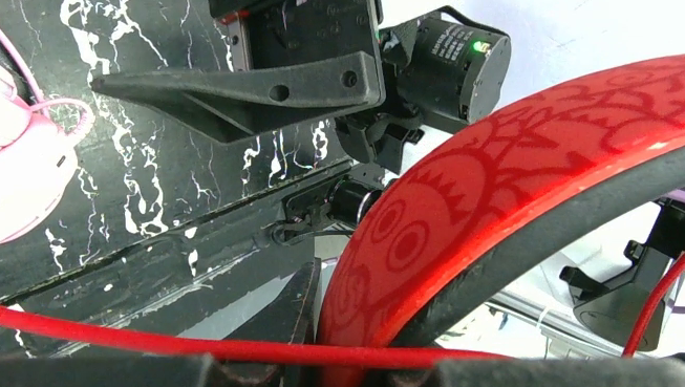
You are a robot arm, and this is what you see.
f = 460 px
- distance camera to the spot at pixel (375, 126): 34.8 cm
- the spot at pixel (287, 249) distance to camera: 60.1 cm
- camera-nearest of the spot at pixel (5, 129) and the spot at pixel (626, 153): the spot at pixel (626, 153)
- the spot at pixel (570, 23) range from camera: 62.6 cm
